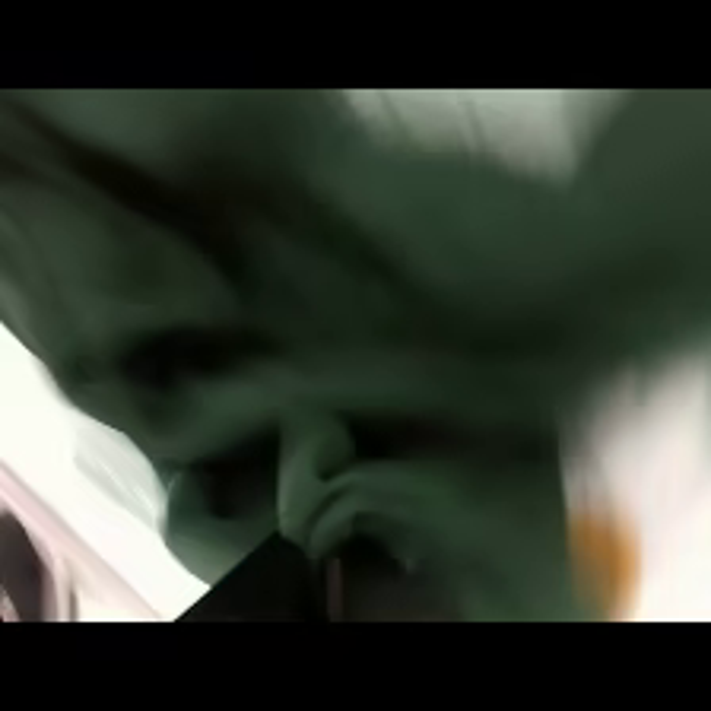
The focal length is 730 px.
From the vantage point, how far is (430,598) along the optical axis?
141 millimetres
